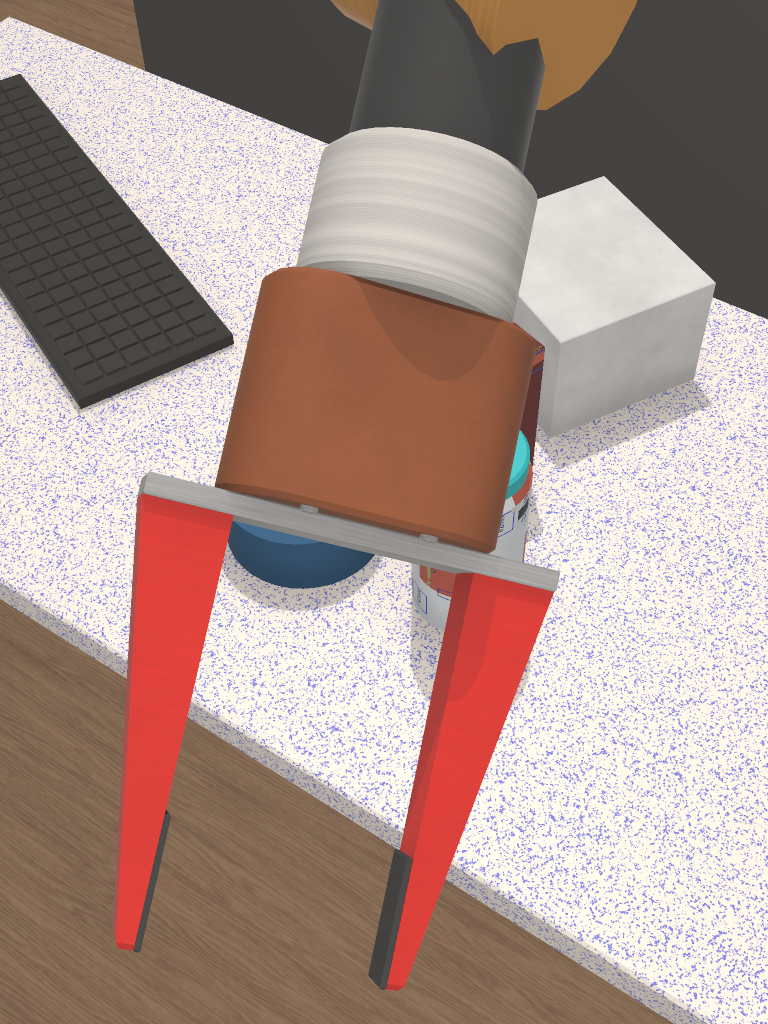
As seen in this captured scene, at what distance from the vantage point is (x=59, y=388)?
1.00 metres

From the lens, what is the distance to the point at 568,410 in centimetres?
94.6

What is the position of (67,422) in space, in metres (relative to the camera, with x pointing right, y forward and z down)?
(-0.236, 0.979, -0.067)

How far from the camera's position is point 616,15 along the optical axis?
15.48 inches

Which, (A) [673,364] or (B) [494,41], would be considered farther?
(A) [673,364]

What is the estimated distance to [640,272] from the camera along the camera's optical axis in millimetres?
930

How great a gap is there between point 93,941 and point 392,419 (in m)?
1.14

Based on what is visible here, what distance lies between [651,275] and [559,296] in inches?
2.75

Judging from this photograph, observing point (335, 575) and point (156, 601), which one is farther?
point (335, 575)

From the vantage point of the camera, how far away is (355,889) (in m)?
1.38

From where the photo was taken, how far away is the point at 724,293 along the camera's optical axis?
1.29 m

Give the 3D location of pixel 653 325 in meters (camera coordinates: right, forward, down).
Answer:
(0.189, 0.922, -0.131)

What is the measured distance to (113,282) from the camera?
105.7cm

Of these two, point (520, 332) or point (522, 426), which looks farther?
point (522, 426)

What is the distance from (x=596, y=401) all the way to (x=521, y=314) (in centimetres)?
8.8

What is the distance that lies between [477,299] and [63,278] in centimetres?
77.0

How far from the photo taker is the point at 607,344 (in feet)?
2.99
